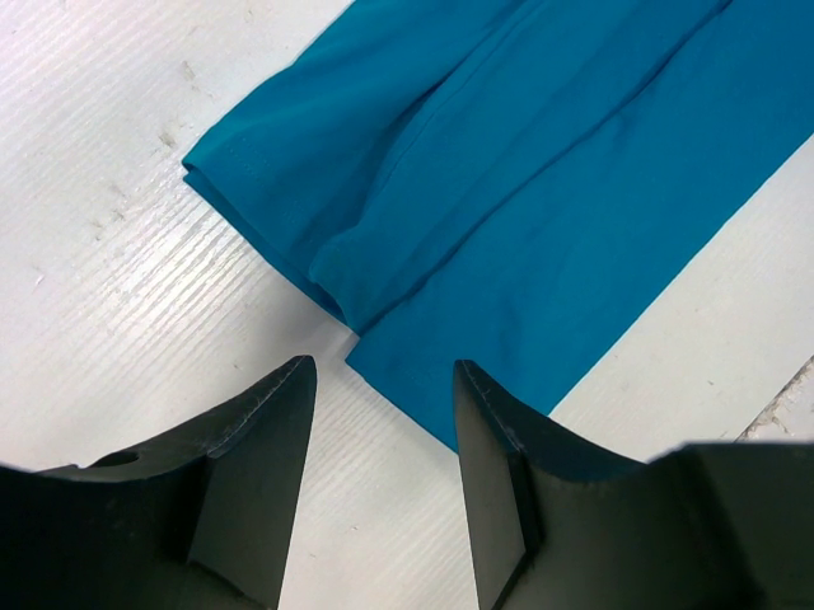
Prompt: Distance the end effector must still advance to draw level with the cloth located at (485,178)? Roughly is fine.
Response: The cloth: 0.12 m.

